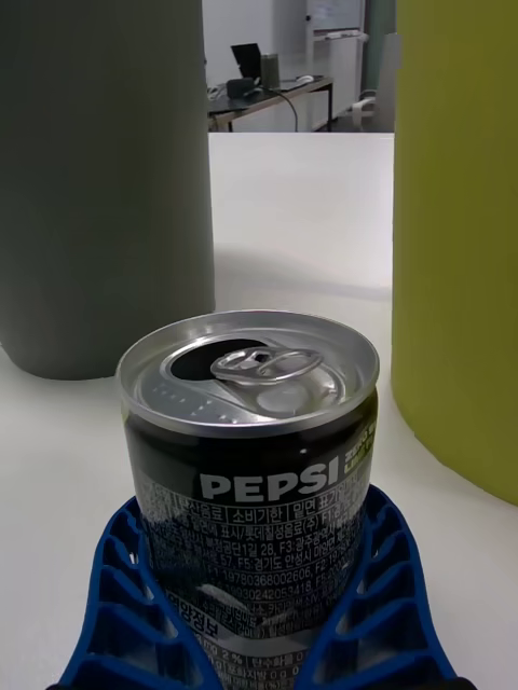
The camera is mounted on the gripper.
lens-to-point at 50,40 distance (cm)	16.1
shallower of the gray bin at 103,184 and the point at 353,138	gray bin at 103,184
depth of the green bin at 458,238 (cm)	13.5
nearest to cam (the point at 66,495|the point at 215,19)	point at 66,495
